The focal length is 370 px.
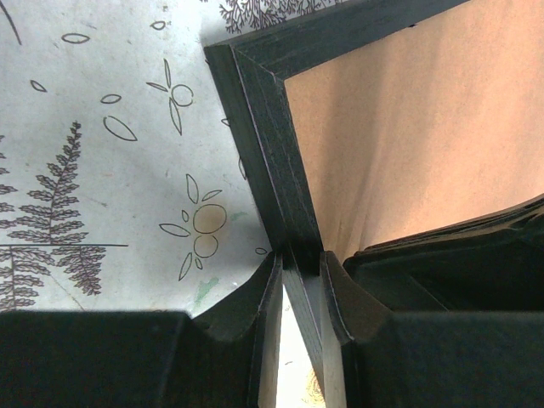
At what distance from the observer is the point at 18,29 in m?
0.087

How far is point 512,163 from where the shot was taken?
270 mm

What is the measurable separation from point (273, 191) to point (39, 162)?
67mm

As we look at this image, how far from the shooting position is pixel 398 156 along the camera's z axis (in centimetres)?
17.3

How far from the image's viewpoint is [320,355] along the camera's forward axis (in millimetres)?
177

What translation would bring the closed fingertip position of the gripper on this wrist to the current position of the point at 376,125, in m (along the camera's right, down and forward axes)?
(0.034, -0.055, 0.008)

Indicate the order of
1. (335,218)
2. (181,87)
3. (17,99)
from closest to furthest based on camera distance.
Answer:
(17,99) < (181,87) < (335,218)

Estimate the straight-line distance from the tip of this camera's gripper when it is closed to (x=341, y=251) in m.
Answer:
0.025

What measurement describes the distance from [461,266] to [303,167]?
0.207 ft

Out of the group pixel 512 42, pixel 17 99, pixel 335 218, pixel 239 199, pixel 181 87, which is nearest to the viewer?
pixel 17 99

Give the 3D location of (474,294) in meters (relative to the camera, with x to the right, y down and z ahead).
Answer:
(0.067, 0.030, 0.114)

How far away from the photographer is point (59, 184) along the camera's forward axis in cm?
10.0

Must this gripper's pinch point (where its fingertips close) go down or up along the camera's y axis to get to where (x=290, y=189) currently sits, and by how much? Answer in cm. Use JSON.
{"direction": "up", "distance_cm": 2.5}

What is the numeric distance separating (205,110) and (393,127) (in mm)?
90

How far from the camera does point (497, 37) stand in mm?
205

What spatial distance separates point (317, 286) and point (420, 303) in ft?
0.144

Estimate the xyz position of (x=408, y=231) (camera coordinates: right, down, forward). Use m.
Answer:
(0.076, 0.015, 0.197)

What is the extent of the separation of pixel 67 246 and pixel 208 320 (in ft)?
0.167

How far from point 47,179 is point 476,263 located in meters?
0.124

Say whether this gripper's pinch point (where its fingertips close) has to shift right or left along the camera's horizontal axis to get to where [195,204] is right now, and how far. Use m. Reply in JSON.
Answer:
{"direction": "left", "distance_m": 0.037}

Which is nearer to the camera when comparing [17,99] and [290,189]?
[17,99]

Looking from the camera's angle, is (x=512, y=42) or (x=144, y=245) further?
(x=512, y=42)

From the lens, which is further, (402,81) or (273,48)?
(402,81)

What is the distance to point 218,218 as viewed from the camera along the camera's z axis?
0.131 metres

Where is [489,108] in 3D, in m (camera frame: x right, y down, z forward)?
(0.138, -0.061, 0.220)

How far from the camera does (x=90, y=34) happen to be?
0.095m

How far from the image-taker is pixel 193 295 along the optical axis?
0.436ft
